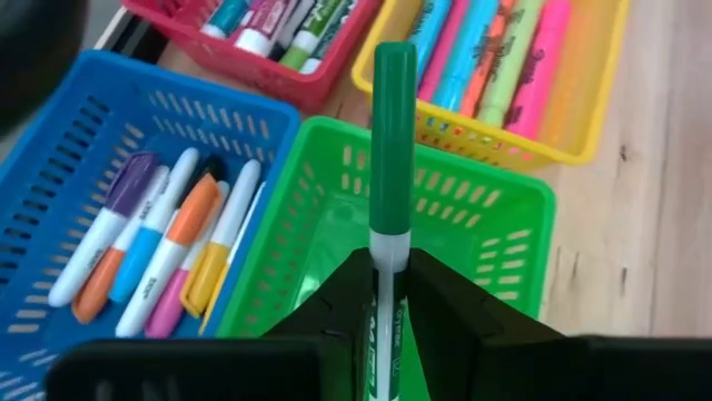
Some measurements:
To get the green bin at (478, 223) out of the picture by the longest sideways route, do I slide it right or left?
left
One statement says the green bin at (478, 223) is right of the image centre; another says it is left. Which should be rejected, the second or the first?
the second
